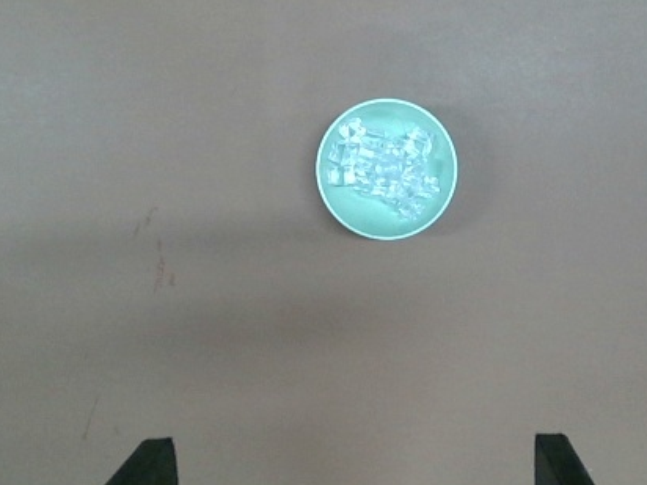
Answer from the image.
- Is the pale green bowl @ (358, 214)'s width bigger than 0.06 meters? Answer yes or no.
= Yes.
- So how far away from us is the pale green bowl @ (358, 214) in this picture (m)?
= 0.608
